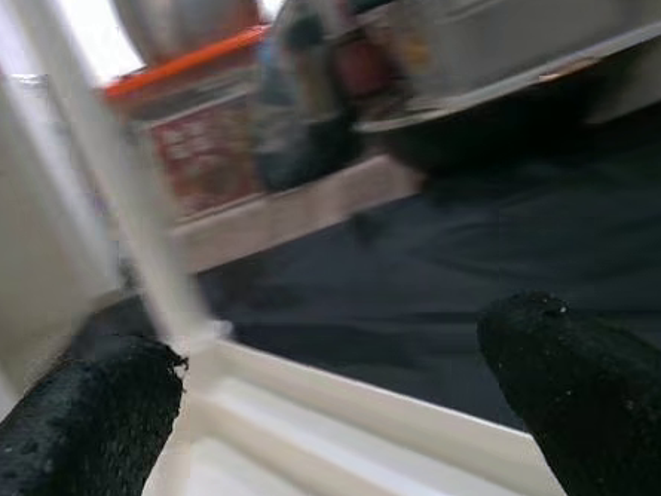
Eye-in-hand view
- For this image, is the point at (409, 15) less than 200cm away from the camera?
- Yes
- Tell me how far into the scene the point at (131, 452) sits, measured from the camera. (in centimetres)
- About 8.3cm
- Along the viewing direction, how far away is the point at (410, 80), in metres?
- About 0.913m
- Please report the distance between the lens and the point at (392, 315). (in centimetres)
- About 45.7cm
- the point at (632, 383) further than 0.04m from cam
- Yes
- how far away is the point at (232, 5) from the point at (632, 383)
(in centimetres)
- About 114.7cm
